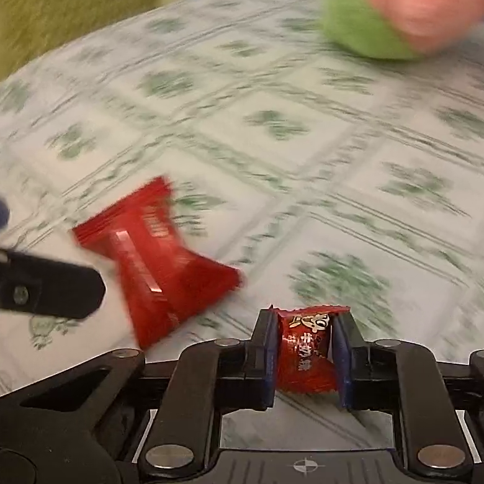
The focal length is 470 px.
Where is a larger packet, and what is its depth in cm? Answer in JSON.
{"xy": [157, 256], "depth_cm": 17.5}
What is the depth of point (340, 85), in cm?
33.7
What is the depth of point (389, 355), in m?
0.095
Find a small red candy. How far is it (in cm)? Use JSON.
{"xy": [306, 349], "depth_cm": 12.7}
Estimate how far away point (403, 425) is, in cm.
6.5
